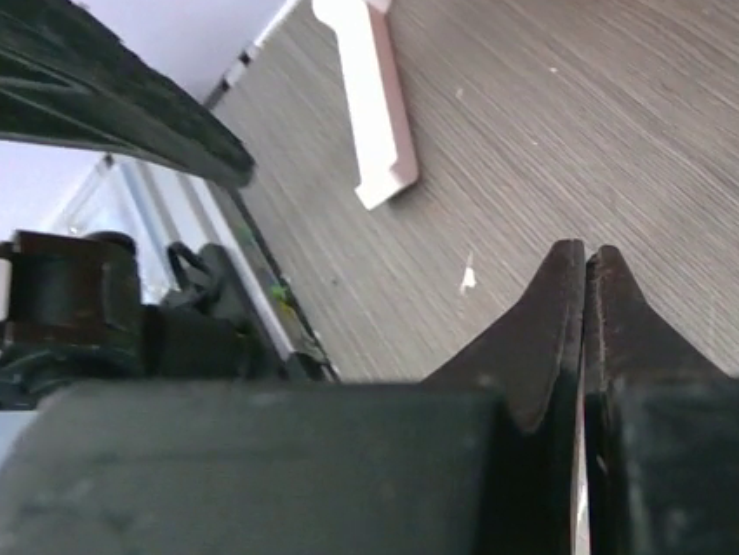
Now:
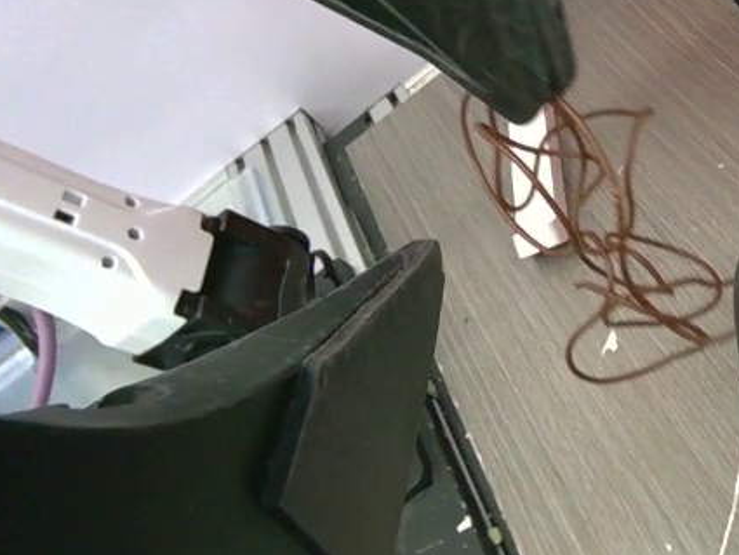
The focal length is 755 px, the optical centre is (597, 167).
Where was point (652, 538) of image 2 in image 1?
hidden
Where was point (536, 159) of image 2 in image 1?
[376, 96]
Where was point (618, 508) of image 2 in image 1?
hidden
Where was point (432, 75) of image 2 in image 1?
[274, 27]
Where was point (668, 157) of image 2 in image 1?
[503, 71]
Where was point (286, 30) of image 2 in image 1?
[107, 12]
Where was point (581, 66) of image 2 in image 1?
out of view
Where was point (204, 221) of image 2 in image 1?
out of view
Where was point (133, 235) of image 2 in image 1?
out of view
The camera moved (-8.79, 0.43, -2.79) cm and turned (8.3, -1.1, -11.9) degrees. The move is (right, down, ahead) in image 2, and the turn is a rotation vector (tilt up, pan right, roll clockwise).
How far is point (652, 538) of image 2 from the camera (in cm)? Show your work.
In image 1: hidden, so can't triangulate
Estimated depth ≈ 36.1 cm
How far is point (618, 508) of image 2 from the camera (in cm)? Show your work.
In image 1: hidden, so can't triangulate
Estimated depth ≈ 37.6 cm
